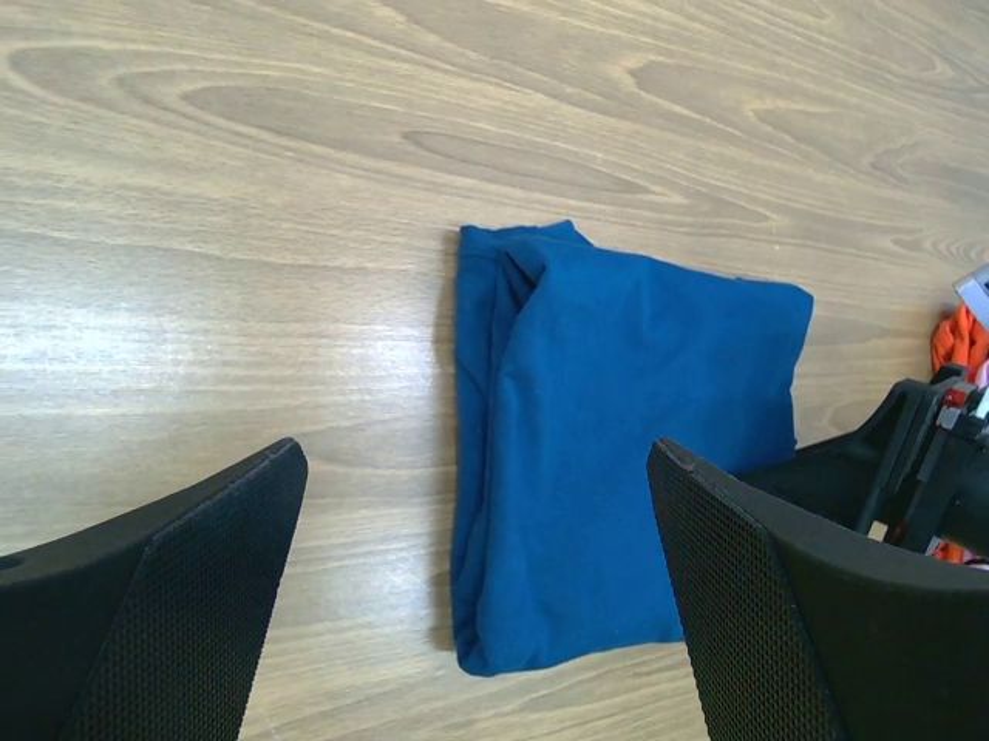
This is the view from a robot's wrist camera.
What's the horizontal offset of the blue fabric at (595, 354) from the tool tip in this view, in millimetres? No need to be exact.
right 56 millimeters
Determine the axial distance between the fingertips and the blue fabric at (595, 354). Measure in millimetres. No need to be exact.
128 millimeters
